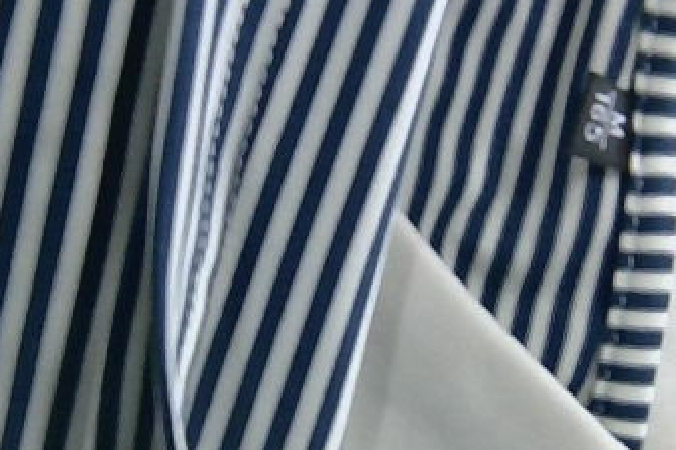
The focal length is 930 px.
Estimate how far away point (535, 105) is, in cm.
15.8
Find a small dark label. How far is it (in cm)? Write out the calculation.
Pixel: (602, 134)
Opposite edges: (595, 164), (615, 86)
Apparent size = sqrt((615 - 595)**2 + (164 - 86)**2) = 81 px
Physical size ~ 1.3 cm
Distance from the camera = focal length * physical size / apparent size = 930 * 1.3 / 81 = 14.9 cm
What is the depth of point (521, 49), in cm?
15.8
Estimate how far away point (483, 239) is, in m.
0.161
